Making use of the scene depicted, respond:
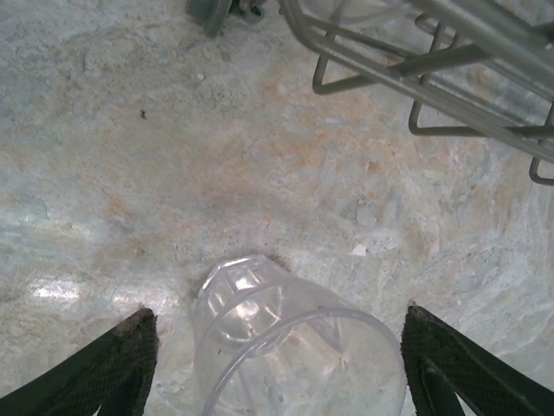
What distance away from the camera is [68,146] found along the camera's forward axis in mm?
157

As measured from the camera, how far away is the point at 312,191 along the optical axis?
205 mm

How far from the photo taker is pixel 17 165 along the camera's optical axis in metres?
0.151

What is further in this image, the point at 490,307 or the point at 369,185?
the point at 490,307

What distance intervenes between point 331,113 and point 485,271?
0.627ft

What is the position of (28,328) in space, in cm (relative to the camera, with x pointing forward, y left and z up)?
(16.5, 12.2, -5.8)

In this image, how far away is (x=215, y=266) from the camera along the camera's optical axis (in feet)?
0.632

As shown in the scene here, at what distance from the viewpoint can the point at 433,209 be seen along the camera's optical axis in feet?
0.796

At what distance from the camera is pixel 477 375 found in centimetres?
6.1

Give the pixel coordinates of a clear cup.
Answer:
(286, 338)

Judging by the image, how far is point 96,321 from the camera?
0.176 meters

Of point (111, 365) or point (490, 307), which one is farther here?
point (490, 307)

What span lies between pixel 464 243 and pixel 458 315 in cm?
6.1

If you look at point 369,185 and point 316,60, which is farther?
point 369,185

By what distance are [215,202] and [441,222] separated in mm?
167

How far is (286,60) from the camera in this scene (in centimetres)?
18.5

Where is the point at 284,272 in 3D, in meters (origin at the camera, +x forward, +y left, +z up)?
(0.208, -0.005, -0.038)

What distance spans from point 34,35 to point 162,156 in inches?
2.84
